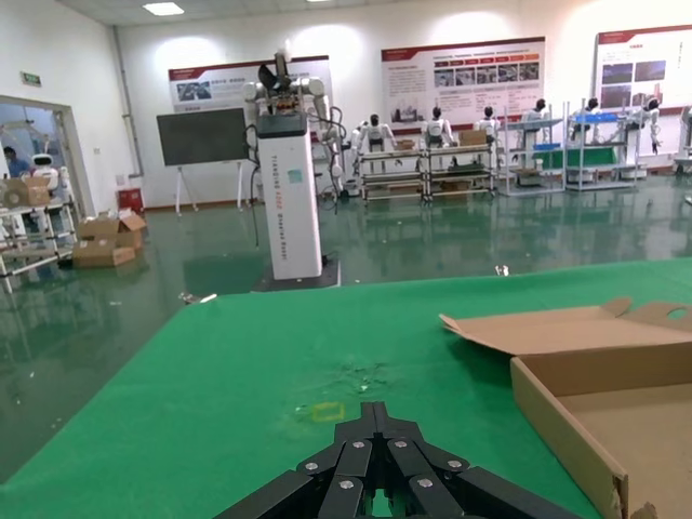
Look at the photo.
the spot at pixel column 348, row 268 depth (from camera) ... 3.49 meters
direct distance the spot at pixel column 348, row 229–the spot at pixel column 570, row 488 ... 4.24 meters
camera depth of the spot at pixel column 167, row 253 ... 4.52 meters
